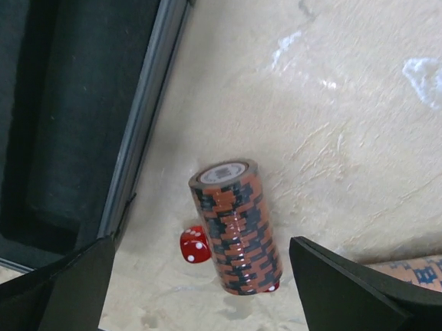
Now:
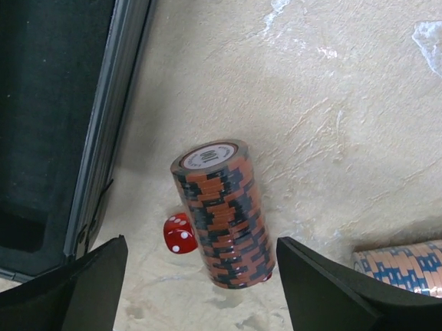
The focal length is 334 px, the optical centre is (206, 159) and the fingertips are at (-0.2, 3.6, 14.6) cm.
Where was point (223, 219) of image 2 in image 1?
[235, 229]
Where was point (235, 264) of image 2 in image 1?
[245, 271]
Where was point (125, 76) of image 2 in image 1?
[153, 100]
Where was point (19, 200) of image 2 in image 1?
[54, 209]
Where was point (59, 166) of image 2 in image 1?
[92, 178]
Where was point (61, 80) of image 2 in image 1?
[97, 104]
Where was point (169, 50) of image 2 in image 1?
[189, 80]
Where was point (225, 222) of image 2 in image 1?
[236, 232]
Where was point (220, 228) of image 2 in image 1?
[232, 237]
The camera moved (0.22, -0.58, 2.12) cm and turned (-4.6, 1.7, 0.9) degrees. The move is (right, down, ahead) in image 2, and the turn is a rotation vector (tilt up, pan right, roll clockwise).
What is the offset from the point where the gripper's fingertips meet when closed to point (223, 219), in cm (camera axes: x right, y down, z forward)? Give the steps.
Same point in image 1: (235, 229)
Lens distortion: small
Without the rotation = (235, 229) rotated by (4.6, -1.7, -0.9) degrees = (226, 201)
Shift in y = 201 - 219 = -18 px
Pixels from centre = 201 - 159 = 42 px
Depth = (focal length * move down - pixels from centre * move ahead) / shift = (334 * (-0.58) - 42 * 2.12) / (-18) = (-193.72 - 89.04) / (-18) = -282.76 / (-18) = 15.7 cm
Right of the camera = (x - centre x) * depth / focal length = (223 - 206) * 15.7 / 334 = 0.8 cm
Down from the camera = (y - centre y) * depth / focal length = (219 - 159) * 15.7 / 334 = 2.8 cm
From the fingertips = (right, down, depth) - fingertips = (0.8, 2.8, 15.7) - (-0.2, 3.6, 14.6) = (1.0, -0.8, 1.1) cm
Would the fingertips close on that exact spot? maybe
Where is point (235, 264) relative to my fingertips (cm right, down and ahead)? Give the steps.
Same point in image 1: (245, 271)
Lens distortion: small
Without the rotation = (245, 271) rotated by (4.6, -1.7, -0.9) degrees = (236, 241)
Shift in y = 241 - 264 = -23 px
Pixels from centre = 241 - 159 = 82 px
Depth = (focal length * move down - pixels from centre * move ahead) / shift = (334 * (-0.58) - 82 * 2.12) / (-23) = (-193.72 - 173.84) / (-23) = -367.56 / (-23) = 16.0 cm
Right of the camera = (x - centre x) * depth / focal length = (235 - 206) * 16.0 / 334 = 1.4 cm
Down from the camera = (y - centre y) * depth / focal length = (264 - 159) * 16.0 / 334 = 5.0 cm
From the fingertips = (right, down, depth) - fingertips = (1.4, 5.0, 16.0) - (-0.2, 3.6, 14.6) = (1.6, 1.4, 1.4) cm
Would the fingertips close on that exact spot? no
